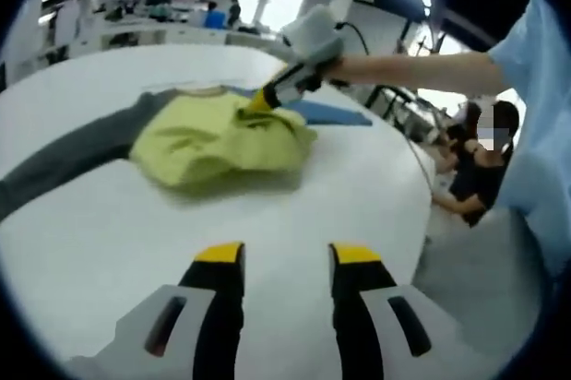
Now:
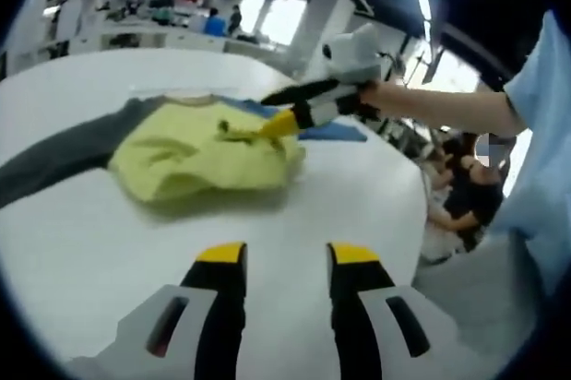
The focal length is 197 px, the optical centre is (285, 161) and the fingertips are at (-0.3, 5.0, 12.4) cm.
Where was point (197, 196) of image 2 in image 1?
[221, 179]
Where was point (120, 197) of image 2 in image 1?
[145, 184]
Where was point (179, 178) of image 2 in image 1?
[204, 161]
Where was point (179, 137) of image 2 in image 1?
[196, 126]
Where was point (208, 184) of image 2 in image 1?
[232, 165]
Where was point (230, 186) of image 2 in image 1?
[252, 167]
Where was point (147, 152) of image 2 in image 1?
[167, 141]
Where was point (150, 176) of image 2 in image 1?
[174, 162]
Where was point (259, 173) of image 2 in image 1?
[277, 155]
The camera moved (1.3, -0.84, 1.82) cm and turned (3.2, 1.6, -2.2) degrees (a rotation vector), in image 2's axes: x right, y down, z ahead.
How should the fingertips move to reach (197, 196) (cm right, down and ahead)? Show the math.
In image 1: (221, 179)
Lens distortion: too large to triangulate
Depth by eye ≈ 19.8 cm
Right of the camera ≈ -9.6 cm
Down from the camera ≈ 3.9 cm
Offset = (right, down, depth) − fingertips = (-9.6, 3.9, 19.8) − (-0.3, 5.0, 12.4) = (-9.3, -1.1, 7.4) cm
Would the fingertips close on that exact spot? no
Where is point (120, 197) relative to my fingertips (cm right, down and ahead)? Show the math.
In image 1: (145, 184)
Lens distortion: too large to triangulate
Depth by eye ≈ 14.6 cm
Right of the camera ≈ -17.0 cm
Down from the camera ≈ 3.8 cm
Offset = (right, down, depth) − fingertips = (-17.0, 3.8, 14.6) − (-0.3, 5.0, 12.4) = (-16.7, -1.2, 2.2) cm
Would the fingertips close on that exact spot? no
